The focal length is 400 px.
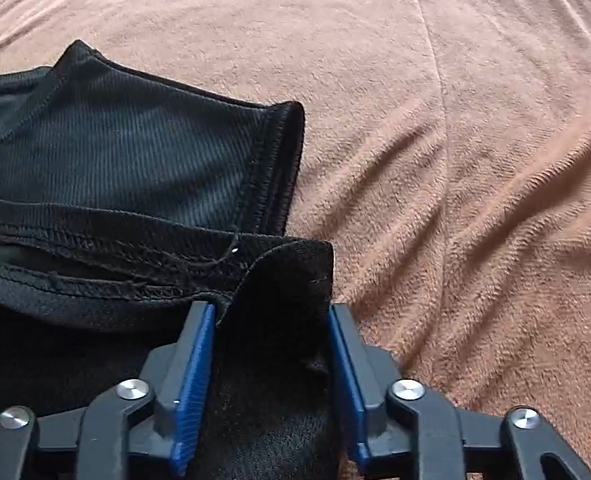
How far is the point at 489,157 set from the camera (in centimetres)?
16.8

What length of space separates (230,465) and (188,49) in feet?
0.658

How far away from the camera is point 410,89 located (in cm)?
19.0

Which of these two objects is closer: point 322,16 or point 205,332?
point 205,332

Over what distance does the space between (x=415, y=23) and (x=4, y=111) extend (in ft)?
0.805

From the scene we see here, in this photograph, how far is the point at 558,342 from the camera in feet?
0.415

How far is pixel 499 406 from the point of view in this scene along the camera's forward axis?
11.7 cm

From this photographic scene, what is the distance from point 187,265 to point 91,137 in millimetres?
85

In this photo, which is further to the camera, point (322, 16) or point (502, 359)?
point (322, 16)

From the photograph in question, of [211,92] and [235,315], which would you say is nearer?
[235,315]

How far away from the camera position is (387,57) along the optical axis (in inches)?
7.98

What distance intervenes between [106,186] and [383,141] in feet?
0.380

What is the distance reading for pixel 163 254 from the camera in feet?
0.455

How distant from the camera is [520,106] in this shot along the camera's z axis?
7.34 inches

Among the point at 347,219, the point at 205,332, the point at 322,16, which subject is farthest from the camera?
the point at 322,16

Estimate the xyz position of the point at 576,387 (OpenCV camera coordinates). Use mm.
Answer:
(100, 53, 118)

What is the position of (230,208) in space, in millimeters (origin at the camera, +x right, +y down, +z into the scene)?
(-23, -11, 150)

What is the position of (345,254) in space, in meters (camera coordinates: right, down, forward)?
(0.018, 0.005, 0.147)

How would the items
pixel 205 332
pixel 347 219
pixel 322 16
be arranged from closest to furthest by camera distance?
pixel 205 332 → pixel 347 219 → pixel 322 16

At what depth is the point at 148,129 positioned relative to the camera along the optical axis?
0.559 feet

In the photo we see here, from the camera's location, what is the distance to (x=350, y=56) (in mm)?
203

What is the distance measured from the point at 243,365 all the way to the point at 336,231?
58 mm

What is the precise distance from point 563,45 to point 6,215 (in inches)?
13.13
